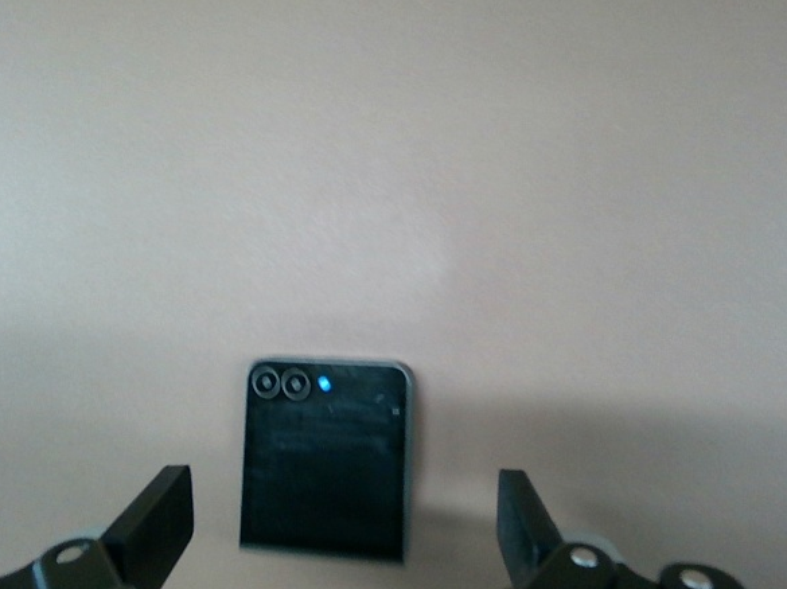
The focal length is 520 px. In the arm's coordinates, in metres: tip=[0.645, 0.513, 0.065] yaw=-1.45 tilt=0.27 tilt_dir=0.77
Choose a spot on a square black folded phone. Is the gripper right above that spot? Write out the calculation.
Square black folded phone: pixel (324, 459)
Spot straight below the gripper: (378, 448)
Gap right in the image ≈ -0.024 m
Gap up in the image ≈ -0.004 m
Image right, in the arm's axes = (cos(yaw), sin(yaw)) = (cos(-1.45), sin(-1.45)) = (0.121, -0.993)
Image up, in the arm's axes = (-sin(yaw), cos(yaw)) = (0.993, 0.121)
Move = gap right × image right + gap up × image up = -0.024 × (0.121, -0.993) + (-0.004) × (0.993, 0.121) = (-0.007, 0.023) m
New position = tip + move = (0.645, 0.513) + (-0.007, 0.023) = (0.638, 0.536) m
Distance to move = √((-0.007)² + 0.023²) = 0.024 m
Lined up (within 0.02 m)? 0.024 ≥ 0.02, so no
